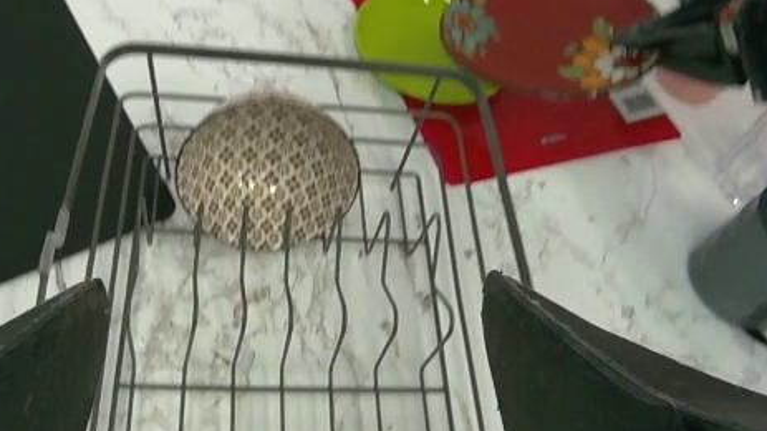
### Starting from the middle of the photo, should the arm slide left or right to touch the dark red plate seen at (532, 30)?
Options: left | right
right

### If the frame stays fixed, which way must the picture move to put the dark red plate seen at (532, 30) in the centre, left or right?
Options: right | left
left

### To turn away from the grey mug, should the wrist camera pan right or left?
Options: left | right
left

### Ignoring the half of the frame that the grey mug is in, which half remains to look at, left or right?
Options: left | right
left

